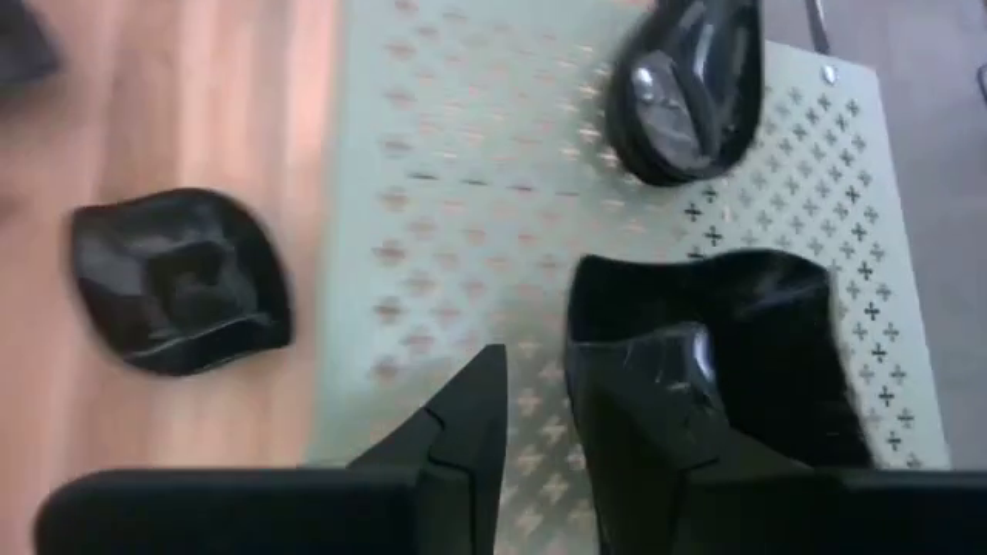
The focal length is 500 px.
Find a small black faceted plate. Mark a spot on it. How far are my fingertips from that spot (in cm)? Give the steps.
Where the fingertips would meet: at (541, 366), depth ≈ 10.9 cm
Small black faceted plate: at (176, 269), depth ≈ 23.6 cm
Forward = object depth − fingertip depth = 23.6 − 10.9 = 12.7 cm
Right of the fingertips ≈ -16.0 cm
Down from the fingertips ≈ -2.4 cm
Total distance = √(forward² + right² + down²) = √(12.7² + (-16.0)² + (-2.4)²) = 20.6 cm
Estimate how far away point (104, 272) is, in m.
0.227
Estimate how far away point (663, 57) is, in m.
0.160
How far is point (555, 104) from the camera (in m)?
0.171
